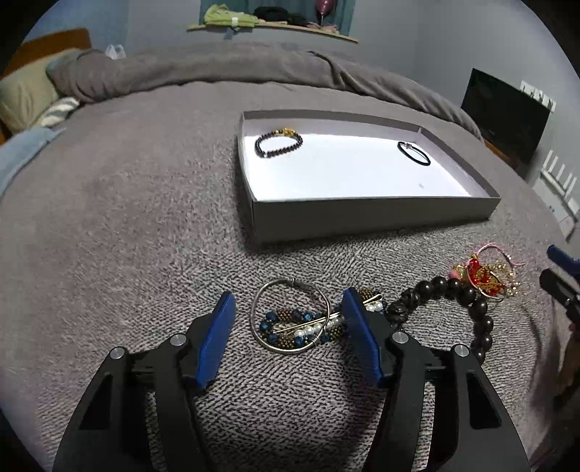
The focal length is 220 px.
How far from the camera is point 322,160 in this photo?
233 millimetres

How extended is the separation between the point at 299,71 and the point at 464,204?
61.5 cm

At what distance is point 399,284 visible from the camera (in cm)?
13.3

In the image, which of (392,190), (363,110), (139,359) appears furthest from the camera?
(363,110)

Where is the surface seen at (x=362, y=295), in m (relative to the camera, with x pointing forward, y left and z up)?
(0.124, -0.042, -0.032)

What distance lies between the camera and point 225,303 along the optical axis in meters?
0.10

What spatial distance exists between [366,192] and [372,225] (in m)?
0.06

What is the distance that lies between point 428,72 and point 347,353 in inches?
97.62

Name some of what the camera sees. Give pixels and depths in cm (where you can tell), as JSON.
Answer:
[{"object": "pearl pin", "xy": [310, 330], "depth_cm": 10.8}, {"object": "shallow grey tray", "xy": [373, 214], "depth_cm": 14.2}, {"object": "black ring bracelet", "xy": [413, 153]}, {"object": "dark beaded bracelet", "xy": [278, 144]}, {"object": "large dark bead bracelet", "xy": [453, 294]}]

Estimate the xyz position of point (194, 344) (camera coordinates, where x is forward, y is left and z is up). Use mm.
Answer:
(72, 36, -39)

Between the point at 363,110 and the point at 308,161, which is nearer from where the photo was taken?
the point at 308,161

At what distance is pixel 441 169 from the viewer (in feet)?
0.87

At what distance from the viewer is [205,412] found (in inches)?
2.78

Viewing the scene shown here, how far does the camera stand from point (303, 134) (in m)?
0.28

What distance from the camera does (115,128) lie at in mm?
281

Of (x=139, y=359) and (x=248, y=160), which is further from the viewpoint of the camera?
(x=248, y=160)

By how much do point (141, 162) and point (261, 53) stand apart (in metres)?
0.60

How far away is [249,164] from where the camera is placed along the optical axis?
8.35 inches
